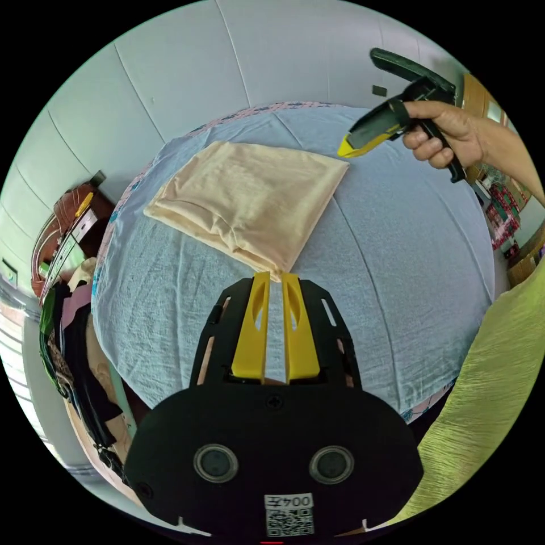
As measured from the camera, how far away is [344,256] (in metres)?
0.206

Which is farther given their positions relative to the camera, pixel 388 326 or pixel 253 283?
pixel 388 326

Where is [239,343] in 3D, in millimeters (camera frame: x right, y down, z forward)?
(-16, 31, 70)

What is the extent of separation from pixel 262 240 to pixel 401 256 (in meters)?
0.206

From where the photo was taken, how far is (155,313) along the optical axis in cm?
21.6

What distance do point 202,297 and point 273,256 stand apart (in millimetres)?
117

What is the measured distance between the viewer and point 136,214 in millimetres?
333

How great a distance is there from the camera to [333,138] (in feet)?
1.099

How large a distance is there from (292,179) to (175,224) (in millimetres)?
238

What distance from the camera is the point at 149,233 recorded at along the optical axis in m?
0.292

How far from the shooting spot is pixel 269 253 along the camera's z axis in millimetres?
202

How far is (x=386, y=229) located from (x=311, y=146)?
0.962ft

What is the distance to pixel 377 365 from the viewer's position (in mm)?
148

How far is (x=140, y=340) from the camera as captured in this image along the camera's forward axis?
0.662 feet

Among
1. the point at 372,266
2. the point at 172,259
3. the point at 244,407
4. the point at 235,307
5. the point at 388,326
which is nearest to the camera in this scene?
the point at 244,407

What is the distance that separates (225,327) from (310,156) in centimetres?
37.6

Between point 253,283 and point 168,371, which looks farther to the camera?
point 168,371

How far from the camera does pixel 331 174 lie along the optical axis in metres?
0.262

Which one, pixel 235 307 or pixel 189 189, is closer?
pixel 235 307

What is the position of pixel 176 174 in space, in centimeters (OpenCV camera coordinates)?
(-24.5, -25.5, 30.6)

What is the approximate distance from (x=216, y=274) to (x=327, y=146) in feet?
1.338

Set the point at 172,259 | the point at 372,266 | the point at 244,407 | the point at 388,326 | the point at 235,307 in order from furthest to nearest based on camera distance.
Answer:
the point at 172,259 → the point at 372,266 → the point at 388,326 → the point at 235,307 → the point at 244,407

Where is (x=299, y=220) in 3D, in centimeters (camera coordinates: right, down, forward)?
(3.6, -8.3, 22.5)
